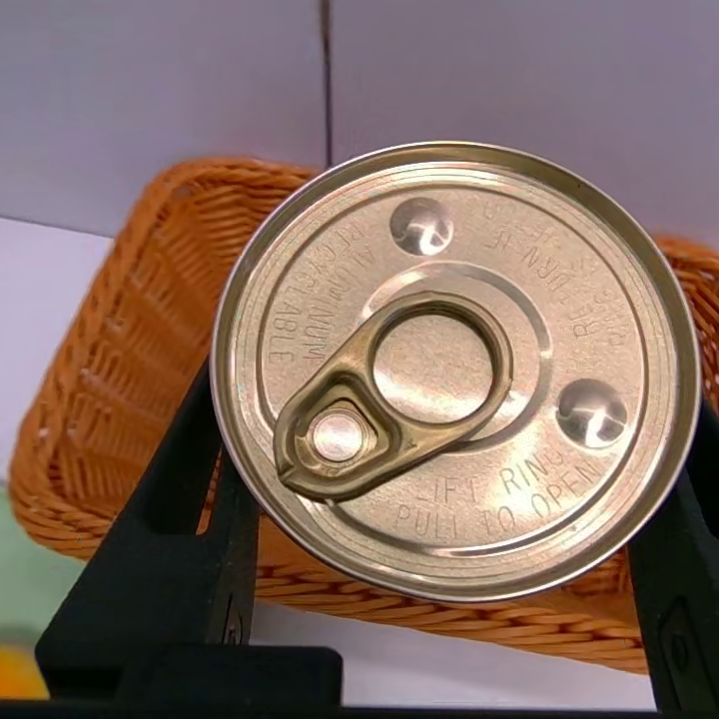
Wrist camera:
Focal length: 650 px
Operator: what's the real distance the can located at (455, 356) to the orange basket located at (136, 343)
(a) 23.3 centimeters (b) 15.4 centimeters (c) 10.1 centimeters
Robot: (a)
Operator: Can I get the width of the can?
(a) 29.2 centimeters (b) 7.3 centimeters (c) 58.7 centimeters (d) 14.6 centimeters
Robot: (b)
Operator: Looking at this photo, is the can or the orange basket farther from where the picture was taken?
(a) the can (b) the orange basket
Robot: (b)
